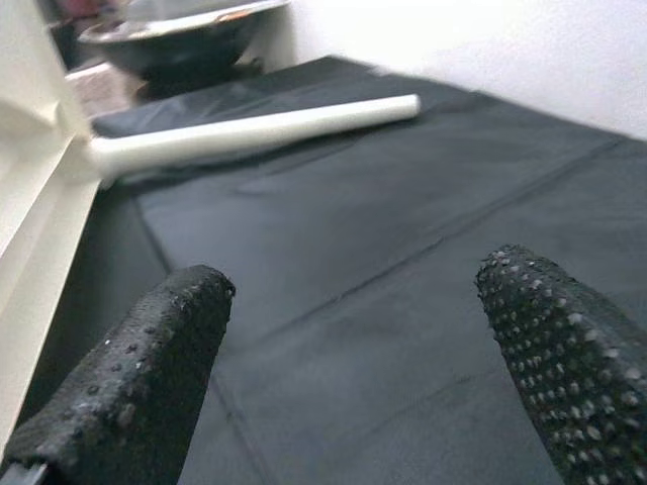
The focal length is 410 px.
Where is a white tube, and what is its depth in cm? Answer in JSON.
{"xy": [117, 157], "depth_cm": 44.2}
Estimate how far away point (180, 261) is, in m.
0.34
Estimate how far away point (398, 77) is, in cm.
68.5
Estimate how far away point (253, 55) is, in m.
0.95
